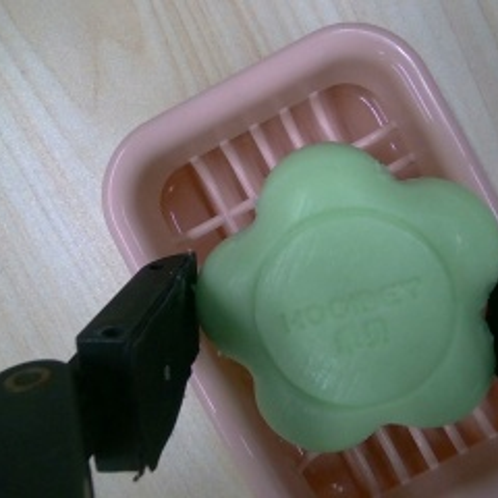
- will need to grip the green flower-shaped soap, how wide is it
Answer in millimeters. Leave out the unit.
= 55
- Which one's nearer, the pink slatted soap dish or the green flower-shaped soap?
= green flower-shaped soap
